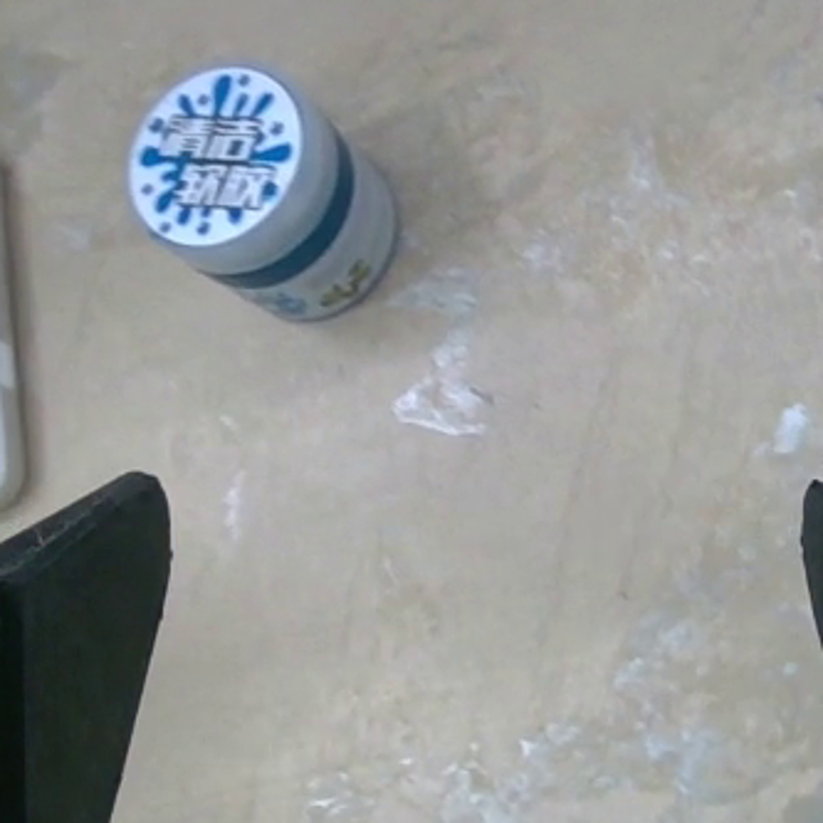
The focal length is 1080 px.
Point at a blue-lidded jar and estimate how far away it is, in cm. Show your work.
Position in the image: (263, 201)
Edges: (156, 108), (372, 285)
Span in the image = √((372 - 156)² + (285 - 108)²) = 279 px
True span ≈ 8.8 cm
Depth = focal length · true span / span in the image = 1080 · 8.8 / 279 = 34.1 cm
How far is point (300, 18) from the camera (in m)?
0.410
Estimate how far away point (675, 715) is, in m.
0.314
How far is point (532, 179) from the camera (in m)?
0.366
